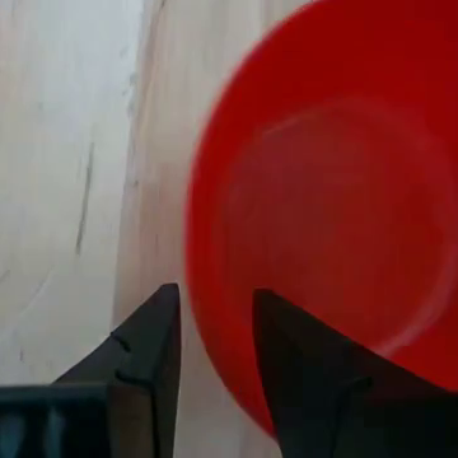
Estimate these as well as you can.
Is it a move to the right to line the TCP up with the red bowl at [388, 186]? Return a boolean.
true
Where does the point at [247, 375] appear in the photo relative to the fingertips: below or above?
In the photo, the point at [247, 375] is below the fingertips.
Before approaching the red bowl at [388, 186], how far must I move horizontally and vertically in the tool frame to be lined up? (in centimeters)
Shift 6.0 centimeters right and 2.2 centimeters up.
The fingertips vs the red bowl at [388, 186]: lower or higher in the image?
In the image, the fingertips appear lower than the red bowl at [388, 186].
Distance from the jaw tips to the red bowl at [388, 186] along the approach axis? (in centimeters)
The red bowl at [388, 186] is 4.2 centimeters ahead.
